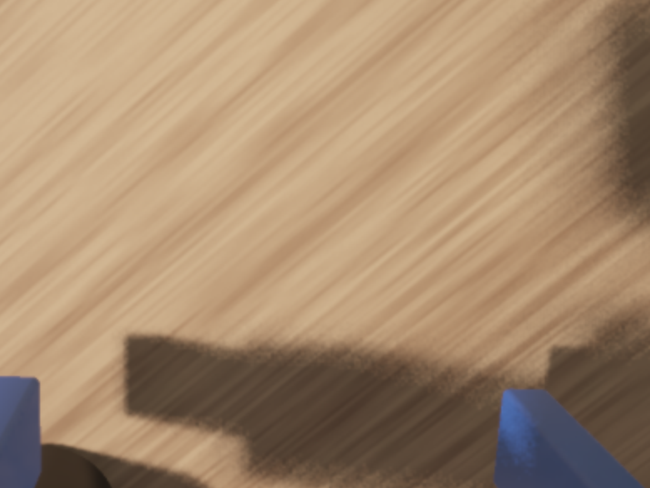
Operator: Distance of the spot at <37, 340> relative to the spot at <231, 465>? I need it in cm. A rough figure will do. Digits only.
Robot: 4
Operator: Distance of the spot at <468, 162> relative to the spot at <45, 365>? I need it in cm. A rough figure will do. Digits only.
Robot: 8
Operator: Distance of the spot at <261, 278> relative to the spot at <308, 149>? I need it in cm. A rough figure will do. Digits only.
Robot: 2
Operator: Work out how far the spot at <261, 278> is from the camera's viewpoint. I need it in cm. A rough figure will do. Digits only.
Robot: 13
